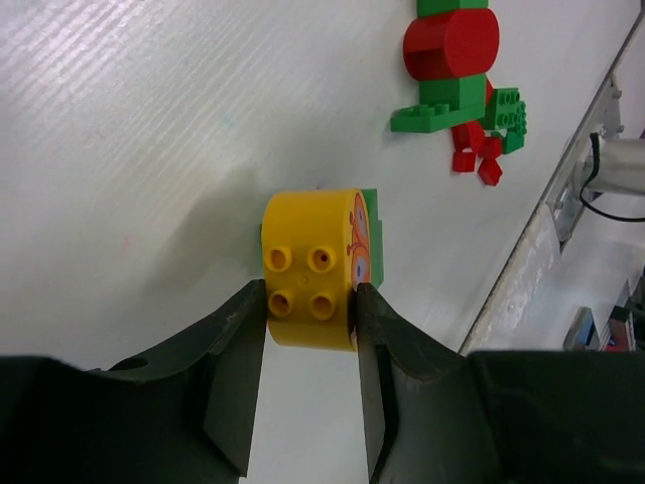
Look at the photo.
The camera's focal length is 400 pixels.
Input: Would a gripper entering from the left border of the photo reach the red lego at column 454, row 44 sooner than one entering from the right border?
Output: no
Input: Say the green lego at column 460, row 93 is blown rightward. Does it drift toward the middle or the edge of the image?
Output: the edge
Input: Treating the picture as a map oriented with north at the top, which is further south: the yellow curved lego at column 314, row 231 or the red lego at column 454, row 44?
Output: the yellow curved lego
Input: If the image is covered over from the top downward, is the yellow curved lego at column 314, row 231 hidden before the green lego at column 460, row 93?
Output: no
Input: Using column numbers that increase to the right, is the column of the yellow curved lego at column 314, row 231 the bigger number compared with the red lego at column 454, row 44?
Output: no
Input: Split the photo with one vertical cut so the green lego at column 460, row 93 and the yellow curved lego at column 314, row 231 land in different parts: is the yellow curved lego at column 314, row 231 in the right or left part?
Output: left
